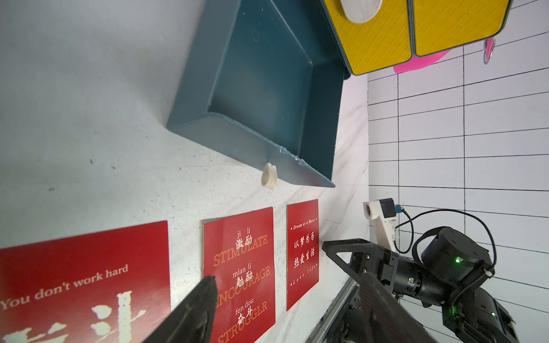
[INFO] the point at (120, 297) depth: 0.123 m
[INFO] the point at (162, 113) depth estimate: 0.144 m
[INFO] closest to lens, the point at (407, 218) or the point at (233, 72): The point at (233, 72)
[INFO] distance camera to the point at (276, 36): 0.246 m
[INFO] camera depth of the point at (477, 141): 0.538 m
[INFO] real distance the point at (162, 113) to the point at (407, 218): 0.727 m
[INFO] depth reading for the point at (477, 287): 0.284 m
